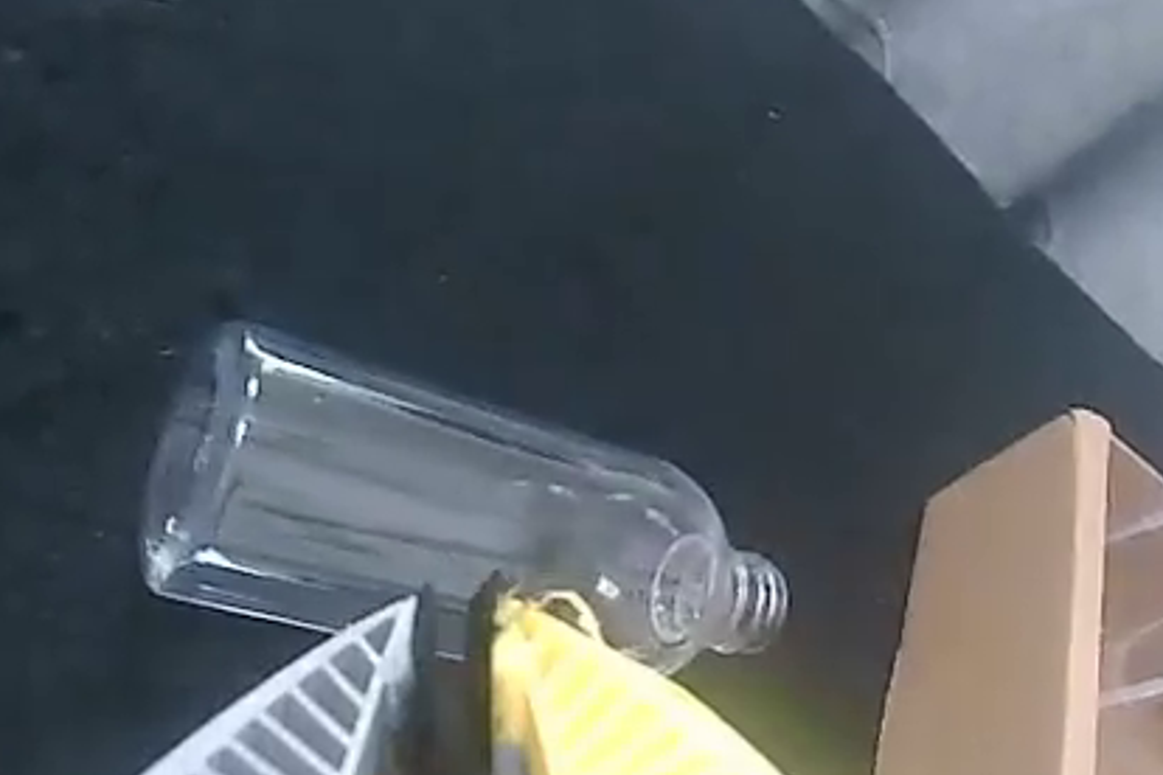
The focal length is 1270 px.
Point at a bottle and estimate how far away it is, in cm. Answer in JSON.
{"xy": [324, 487], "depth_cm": 18.9}
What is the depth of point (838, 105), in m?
0.413
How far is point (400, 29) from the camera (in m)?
0.306
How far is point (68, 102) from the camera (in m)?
0.240
